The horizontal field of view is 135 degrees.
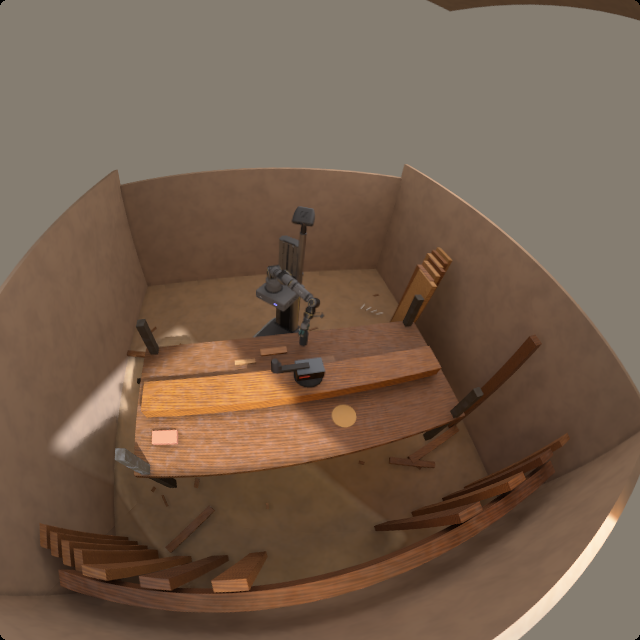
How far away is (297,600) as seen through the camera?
629 millimetres

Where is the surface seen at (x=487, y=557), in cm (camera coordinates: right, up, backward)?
(78.7, -111.6, -74.2)

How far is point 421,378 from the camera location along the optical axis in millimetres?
1800

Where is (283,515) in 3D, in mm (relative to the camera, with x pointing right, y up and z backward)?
(-285, -1525, -1718)

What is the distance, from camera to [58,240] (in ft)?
4.118

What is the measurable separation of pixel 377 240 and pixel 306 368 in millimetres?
2803

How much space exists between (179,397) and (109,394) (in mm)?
1307

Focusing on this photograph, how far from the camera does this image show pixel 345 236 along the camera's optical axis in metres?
3.571

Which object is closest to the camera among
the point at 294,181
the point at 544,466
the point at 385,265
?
the point at 544,466

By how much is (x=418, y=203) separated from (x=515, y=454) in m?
2.844

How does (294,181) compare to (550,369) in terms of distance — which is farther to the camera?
(294,181)

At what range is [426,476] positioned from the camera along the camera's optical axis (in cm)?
203.5

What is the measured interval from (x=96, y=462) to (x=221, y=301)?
7.681ft

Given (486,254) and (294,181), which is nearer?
(486,254)

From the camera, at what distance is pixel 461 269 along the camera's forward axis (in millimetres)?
2366

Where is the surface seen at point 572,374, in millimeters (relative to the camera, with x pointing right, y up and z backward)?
(1756, -379, -1274)

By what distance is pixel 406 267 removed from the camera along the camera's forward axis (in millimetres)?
3316

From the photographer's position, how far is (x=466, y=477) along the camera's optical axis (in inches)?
79.55

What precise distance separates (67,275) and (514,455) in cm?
396.3

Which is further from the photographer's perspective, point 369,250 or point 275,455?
point 369,250

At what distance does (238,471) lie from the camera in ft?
4.052

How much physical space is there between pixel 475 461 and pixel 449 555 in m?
1.356

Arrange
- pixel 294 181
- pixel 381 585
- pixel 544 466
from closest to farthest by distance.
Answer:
pixel 381 585 → pixel 544 466 → pixel 294 181
